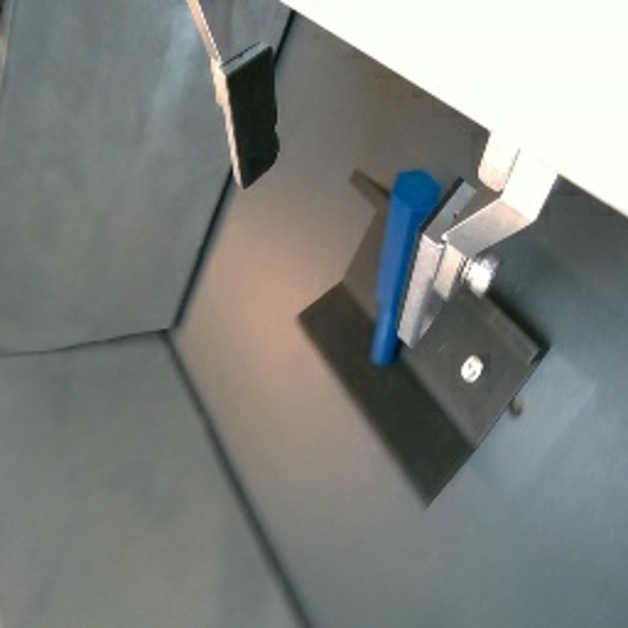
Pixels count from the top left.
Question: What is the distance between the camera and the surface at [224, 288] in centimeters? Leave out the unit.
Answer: 36.4

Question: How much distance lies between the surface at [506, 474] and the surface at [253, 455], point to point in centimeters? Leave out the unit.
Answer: 20.3

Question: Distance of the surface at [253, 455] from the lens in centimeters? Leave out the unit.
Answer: 33.7

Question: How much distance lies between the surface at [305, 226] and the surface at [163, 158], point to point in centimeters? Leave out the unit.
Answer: 14.9

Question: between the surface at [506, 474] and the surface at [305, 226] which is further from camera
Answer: surface at [305, 226]

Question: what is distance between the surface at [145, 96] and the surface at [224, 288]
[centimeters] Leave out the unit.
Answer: 14.3

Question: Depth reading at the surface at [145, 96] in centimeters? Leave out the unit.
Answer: 33.4

